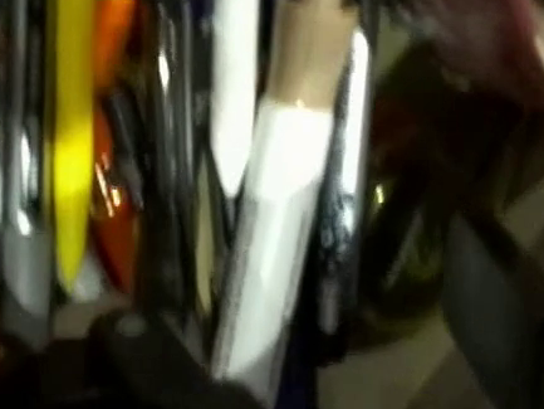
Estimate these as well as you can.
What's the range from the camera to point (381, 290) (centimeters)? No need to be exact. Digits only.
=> 24
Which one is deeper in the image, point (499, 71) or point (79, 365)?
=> point (499, 71)
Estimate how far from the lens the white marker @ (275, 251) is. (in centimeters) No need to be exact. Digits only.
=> 21
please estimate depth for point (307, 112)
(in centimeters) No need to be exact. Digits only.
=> 20
